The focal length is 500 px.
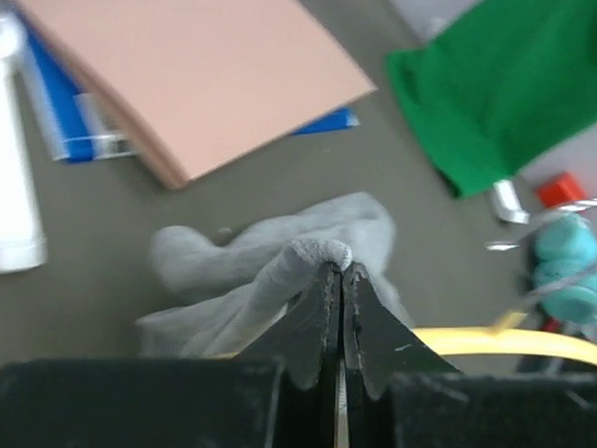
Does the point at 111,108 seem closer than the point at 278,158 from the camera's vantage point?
Yes

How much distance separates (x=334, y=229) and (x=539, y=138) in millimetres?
361

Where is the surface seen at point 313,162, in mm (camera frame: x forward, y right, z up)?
(527, 16, 66)

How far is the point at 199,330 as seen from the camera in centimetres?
30.7

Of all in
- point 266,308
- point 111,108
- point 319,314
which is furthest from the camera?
point 111,108

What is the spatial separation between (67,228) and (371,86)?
37.8 cm

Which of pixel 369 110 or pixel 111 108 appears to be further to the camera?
pixel 369 110

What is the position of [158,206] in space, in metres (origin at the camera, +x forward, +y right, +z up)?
(0.411, -0.113, 0.014)

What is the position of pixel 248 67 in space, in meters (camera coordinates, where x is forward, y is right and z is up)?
(0.492, -0.049, 0.155)

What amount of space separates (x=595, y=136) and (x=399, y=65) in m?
0.326

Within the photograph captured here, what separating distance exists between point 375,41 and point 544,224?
0.374 meters

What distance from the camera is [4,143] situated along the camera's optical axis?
34.9cm

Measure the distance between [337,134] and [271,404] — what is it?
0.546 m

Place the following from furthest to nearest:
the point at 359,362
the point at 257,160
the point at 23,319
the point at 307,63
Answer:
the point at 307,63, the point at 257,160, the point at 23,319, the point at 359,362

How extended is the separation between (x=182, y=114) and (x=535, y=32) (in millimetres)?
425

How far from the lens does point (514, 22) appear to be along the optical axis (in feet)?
1.869

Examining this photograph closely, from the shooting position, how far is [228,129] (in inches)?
16.98

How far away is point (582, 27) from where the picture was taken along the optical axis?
530 millimetres

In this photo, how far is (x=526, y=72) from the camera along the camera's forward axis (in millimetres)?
588

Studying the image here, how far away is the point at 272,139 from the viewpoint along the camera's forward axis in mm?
464

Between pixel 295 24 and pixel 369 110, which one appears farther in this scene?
pixel 369 110

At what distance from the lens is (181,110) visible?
0.414 m

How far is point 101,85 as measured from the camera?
15.53 inches
